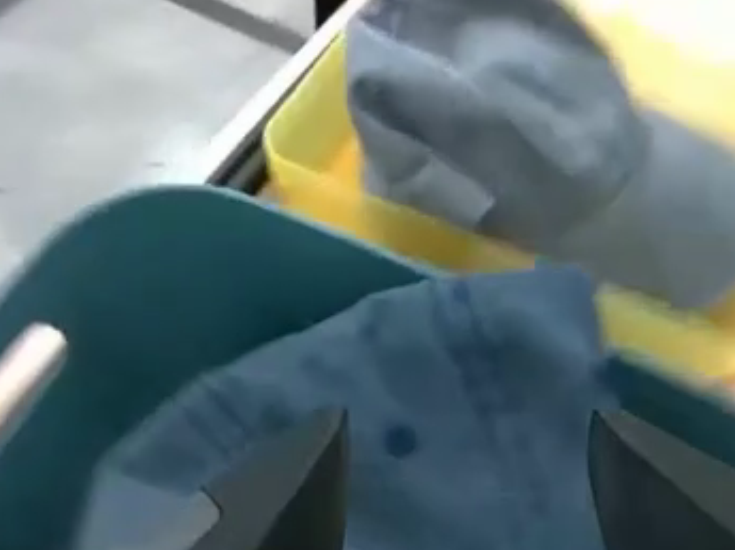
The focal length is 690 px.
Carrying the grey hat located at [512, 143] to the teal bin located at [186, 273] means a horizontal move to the left in the frame.
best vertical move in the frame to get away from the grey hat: down
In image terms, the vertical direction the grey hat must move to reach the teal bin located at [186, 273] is down.
